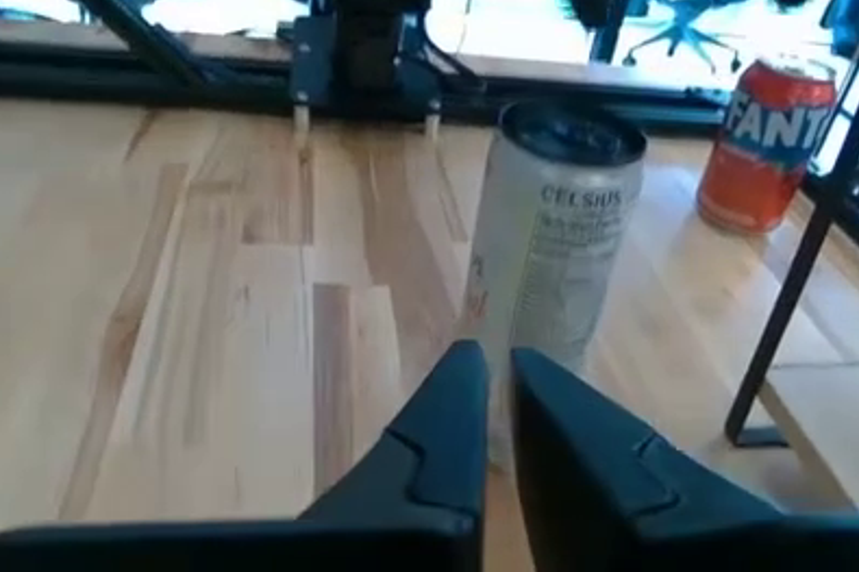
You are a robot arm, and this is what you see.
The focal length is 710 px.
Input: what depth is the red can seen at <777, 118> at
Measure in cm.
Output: ~46.7 centimetres.
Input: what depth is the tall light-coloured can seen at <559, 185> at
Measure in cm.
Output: ~23.0 centimetres.
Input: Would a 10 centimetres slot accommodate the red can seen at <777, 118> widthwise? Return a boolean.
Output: True
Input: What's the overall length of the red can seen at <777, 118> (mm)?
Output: ~123 millimetres.
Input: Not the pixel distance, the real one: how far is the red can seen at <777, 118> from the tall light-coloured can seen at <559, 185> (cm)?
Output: ~30.7 centimetres.
